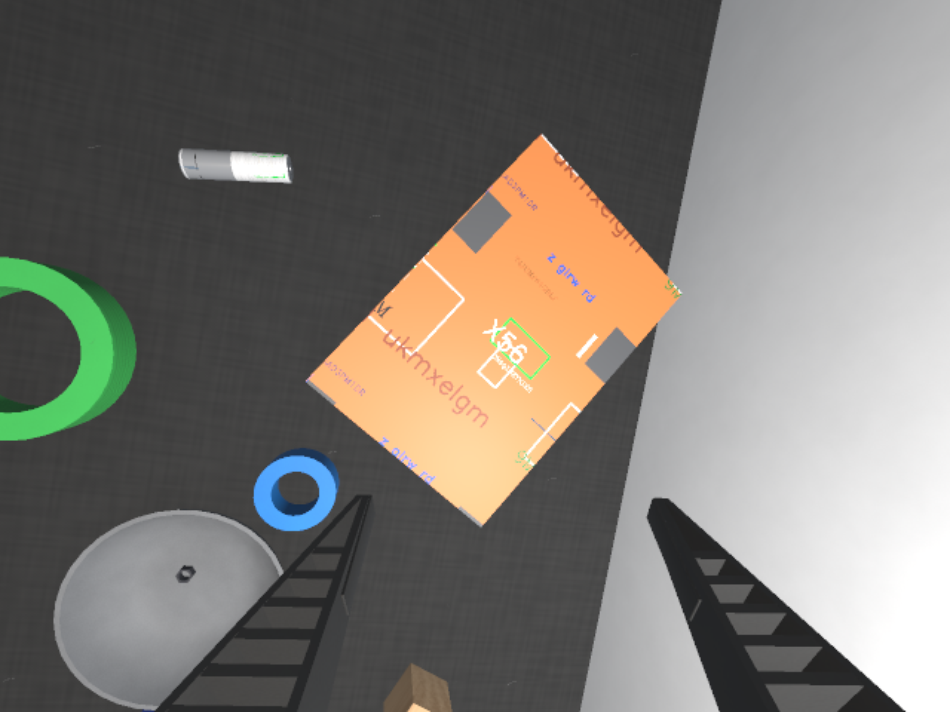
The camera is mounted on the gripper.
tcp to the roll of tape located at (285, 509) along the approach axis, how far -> about 11.7 centimetres
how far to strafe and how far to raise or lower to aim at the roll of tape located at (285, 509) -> 14.8 centimetres left / 14.8 centimetres down
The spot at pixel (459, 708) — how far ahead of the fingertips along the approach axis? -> about 6.7 centimetres
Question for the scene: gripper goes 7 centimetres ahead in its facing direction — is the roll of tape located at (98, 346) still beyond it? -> yes
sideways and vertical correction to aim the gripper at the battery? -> 17.0 centimetres left / 6.8 centimetres up
